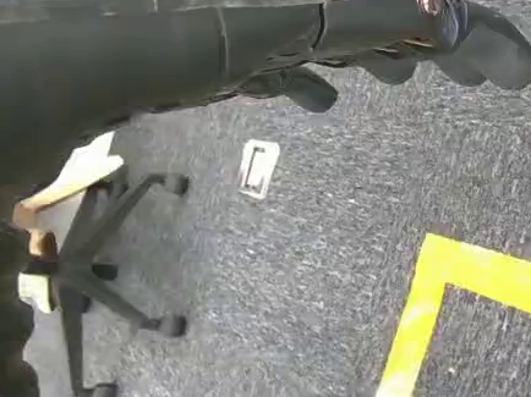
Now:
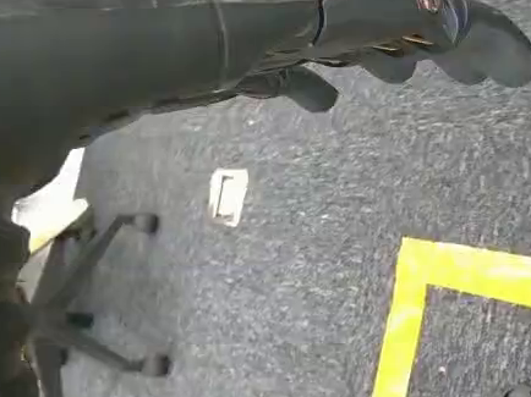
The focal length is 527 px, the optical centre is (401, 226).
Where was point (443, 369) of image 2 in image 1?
[452, 370]
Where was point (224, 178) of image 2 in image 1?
[256, 150]
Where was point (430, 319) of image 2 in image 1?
[445, 318]
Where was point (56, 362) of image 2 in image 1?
[79, 308]
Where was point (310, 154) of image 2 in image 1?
[343, 136]
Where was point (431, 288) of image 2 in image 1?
[450, 288]
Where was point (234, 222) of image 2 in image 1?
[261, 195]
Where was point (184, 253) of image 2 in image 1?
[210, 219]
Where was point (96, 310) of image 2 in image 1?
[120, 264]
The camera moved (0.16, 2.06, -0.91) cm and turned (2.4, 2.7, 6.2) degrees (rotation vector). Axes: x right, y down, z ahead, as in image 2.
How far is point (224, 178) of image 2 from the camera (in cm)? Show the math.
Match in image 1: (256, 150)
Lens distortion: small
With the camera's turn undone = (256, 150) rotated by (-2.4, -2.7, -6.2) degrees = (223, 189)
Parallax in y = 189 - 178 = 11 px
Pixels from centre = 189 - 226 = -37 px
Depth = (focal length * move down - pixels from centre * move ahead) / parallax = (527 * 2.06 - (-37) * (-0.91)) / 11 = (1085.62 - 33.67) / 11 = 1051.95 / 11 = 95.6 cm
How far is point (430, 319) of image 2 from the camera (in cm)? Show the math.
Match in image 1: (445, 318)
Lens distortion: small
With the camera's turn undone = (445, 318) rotated by (-2.4, -2.7, -6.2) degrees = (431, 337)
Parallax in y = 337 - 319 = 18 px
Pixels from centre = 337 - 226 = 111 px
Depth = (focal length * move down - pixels from centre * move ahead) / parallax = (527 * 2.06 - 111 * (-0.91)) / 18 = (1085.62 - (-101.01)) / 18 = 1186.63 / 18 = 65.9 cm
